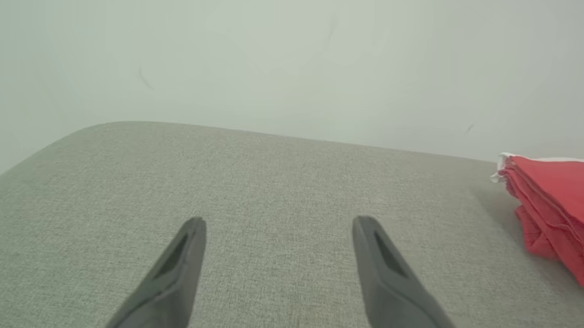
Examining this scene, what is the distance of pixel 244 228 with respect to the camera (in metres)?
0.292

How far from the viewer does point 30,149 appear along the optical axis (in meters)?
0.722

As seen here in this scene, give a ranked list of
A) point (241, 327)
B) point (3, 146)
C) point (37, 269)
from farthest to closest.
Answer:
point (3, 146)
point (37, 269)
point (241, 327)

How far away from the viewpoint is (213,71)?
65.2cm

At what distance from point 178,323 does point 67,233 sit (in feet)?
0.803

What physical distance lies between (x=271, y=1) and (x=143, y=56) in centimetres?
23.6

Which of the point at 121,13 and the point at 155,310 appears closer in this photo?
the point at 155,310

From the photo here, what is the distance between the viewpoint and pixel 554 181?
306 mm

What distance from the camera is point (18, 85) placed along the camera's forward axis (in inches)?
26.46

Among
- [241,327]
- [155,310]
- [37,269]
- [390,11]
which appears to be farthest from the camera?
[390,11]

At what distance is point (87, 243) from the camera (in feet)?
0.862

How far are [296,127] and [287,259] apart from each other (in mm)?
442

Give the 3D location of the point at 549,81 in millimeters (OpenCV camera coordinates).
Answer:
(428, -137, 637)

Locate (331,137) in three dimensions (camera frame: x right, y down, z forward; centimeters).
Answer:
(7.3, -4.8, 69.1)

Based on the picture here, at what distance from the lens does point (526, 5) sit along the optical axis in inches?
23.52

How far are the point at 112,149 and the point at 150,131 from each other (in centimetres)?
7.8

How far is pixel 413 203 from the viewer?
350 mm

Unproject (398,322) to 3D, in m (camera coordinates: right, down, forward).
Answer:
(0.022, 0.033, 0.073)

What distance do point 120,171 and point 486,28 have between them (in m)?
0.582

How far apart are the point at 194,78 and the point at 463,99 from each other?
1.532ft

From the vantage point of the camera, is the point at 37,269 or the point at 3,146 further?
the point at 3,146

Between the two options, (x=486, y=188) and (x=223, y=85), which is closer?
(x=486, y=188)

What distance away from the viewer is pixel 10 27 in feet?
2.077
